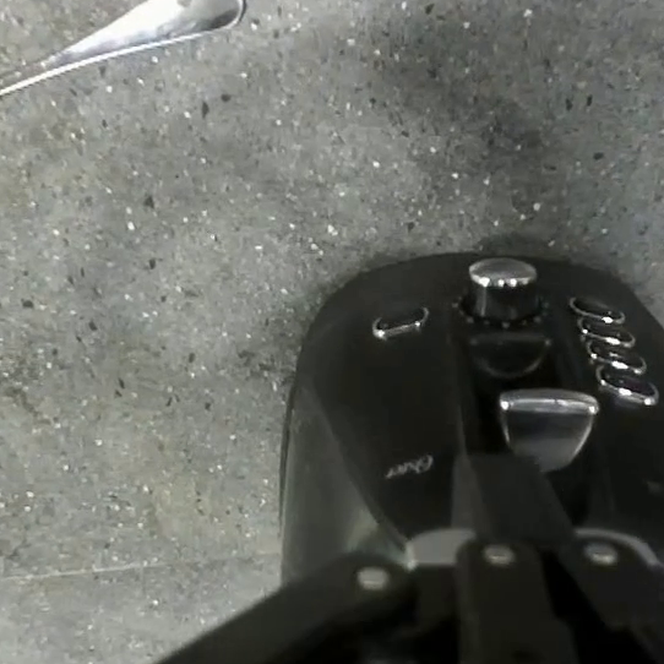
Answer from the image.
The true width of the round knob is 2 cm.
The distance between the lens and the round knob is 30 cm.
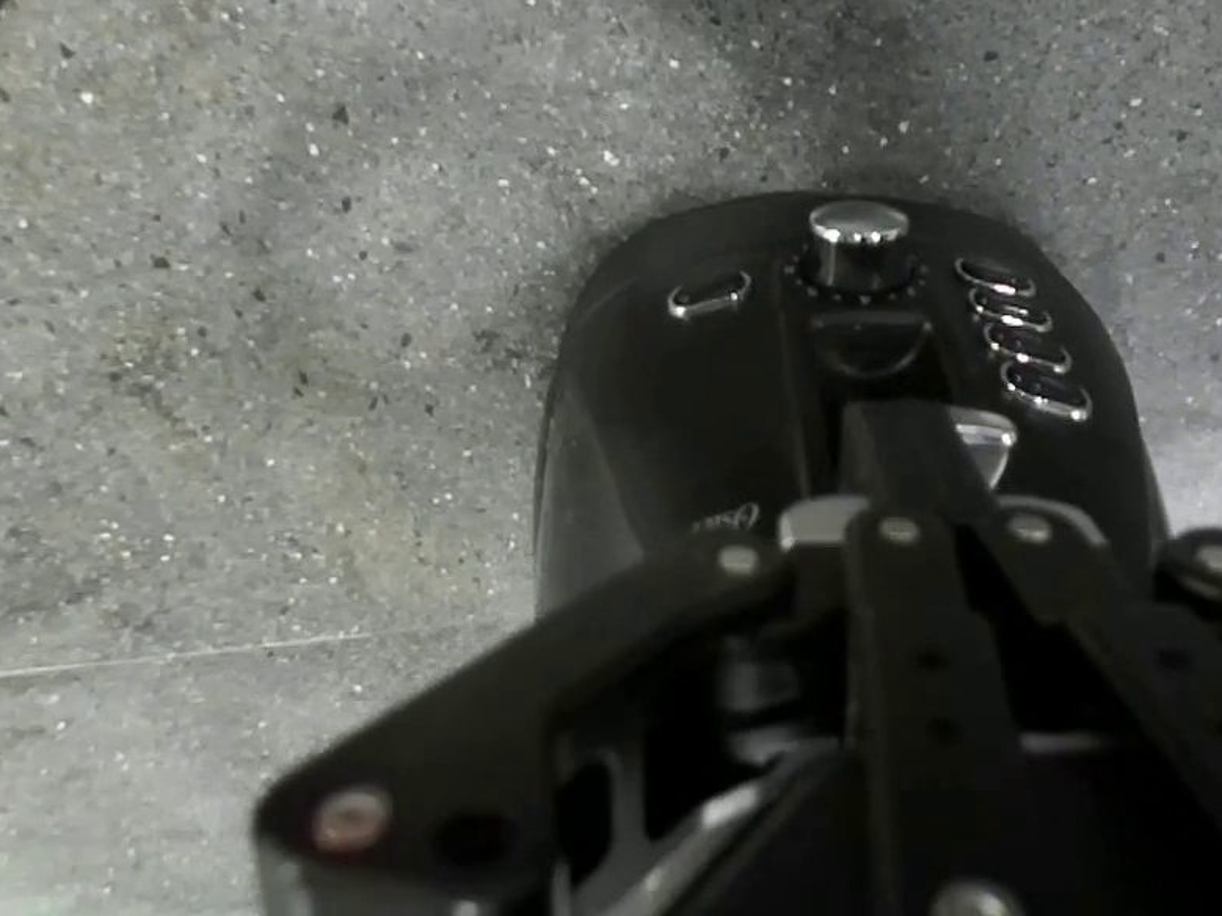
The distance between the lens and the round knob is 26 cm.
